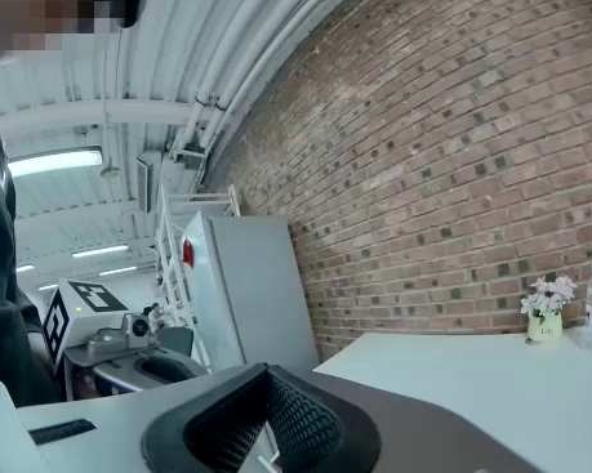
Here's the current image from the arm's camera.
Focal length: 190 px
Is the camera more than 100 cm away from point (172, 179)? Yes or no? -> yes
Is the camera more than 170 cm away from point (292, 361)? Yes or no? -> no
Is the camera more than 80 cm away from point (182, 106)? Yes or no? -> yes
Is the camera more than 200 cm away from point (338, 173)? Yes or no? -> no
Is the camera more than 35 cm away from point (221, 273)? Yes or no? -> yes
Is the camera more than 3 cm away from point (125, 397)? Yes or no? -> yes
